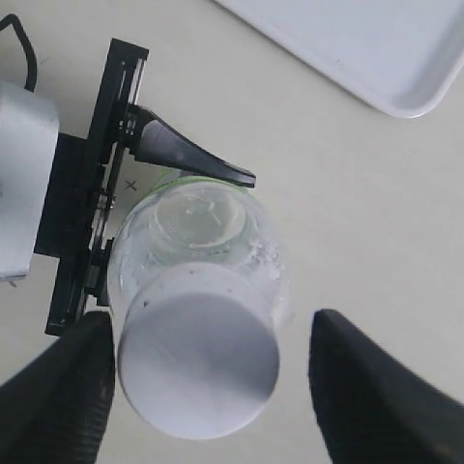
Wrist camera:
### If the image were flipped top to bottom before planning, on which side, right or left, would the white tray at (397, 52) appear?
Right

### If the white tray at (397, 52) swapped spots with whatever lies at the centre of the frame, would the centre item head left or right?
Right

